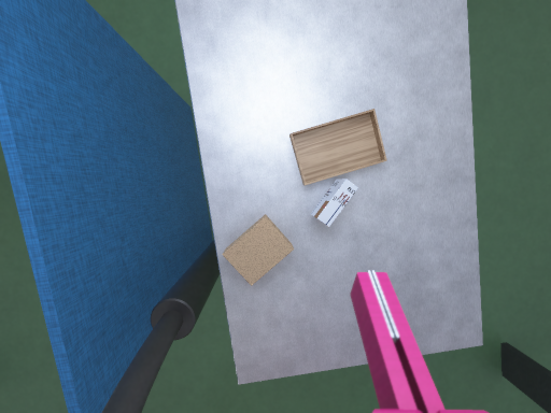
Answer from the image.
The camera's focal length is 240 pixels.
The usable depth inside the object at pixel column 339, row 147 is 1.6 centimetres.
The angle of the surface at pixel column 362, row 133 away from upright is 90 degrees.
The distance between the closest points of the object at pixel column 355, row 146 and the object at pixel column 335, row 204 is 0.7 centimetres.
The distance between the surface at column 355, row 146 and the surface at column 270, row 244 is 25.8 centimetres.
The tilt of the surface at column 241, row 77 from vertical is 90 degrees.
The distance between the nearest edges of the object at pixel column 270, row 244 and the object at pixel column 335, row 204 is 7.0 centimetres.
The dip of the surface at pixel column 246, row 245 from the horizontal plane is 0 degrees.
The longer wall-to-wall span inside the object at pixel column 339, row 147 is 16.2 centimetres.
